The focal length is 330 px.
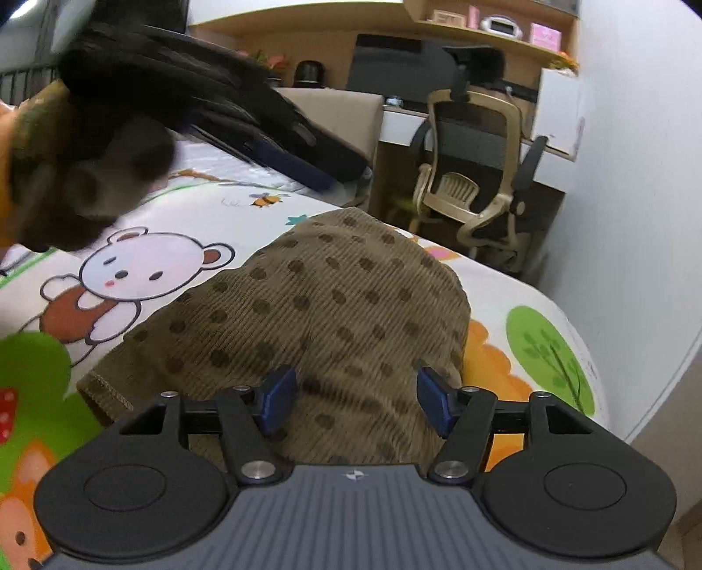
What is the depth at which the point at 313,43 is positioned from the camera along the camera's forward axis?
164.7 cm

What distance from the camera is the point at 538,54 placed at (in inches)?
46.76

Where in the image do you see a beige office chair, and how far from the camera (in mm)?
[474,176], 1184 mm

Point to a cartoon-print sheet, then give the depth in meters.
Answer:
[144, 272], 0.321 meters

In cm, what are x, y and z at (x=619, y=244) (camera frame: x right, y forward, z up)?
(71.6, 67.0, 15.4)

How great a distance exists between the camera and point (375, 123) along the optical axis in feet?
4.413

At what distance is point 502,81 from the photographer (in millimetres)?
1444

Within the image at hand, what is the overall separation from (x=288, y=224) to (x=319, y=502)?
0.470 m

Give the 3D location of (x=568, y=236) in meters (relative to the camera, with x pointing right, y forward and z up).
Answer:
(0.864, 1.115, 0.261)

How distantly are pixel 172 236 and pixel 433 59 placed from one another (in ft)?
5.724

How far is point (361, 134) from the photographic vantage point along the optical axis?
1363 millimetres

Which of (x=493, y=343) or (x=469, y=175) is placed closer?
(x=493, y=343)

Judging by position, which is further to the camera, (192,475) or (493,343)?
(493,343)

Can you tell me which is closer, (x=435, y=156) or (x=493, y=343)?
(x=493, y=343)

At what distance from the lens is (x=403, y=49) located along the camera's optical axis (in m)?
1.444

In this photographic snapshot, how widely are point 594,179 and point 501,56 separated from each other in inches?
21.34

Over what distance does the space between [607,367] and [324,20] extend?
7.085 feet

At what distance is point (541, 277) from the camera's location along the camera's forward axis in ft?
4.505

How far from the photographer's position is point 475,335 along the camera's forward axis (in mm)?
297
